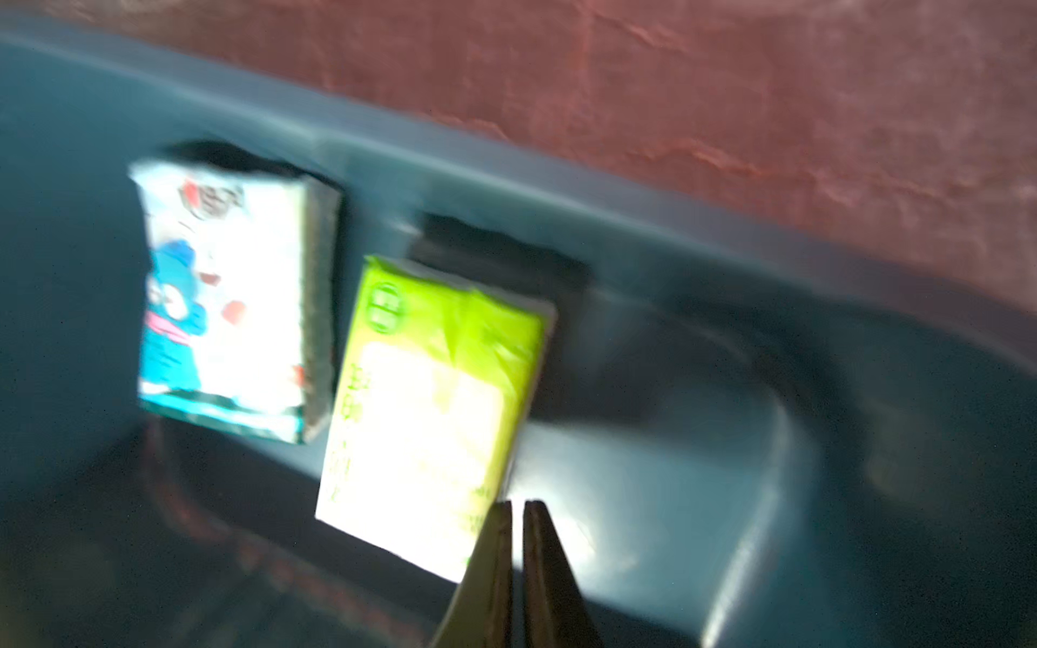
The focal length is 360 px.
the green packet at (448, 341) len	7.1cm
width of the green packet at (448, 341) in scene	4.8cm
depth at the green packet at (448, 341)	8.9cm
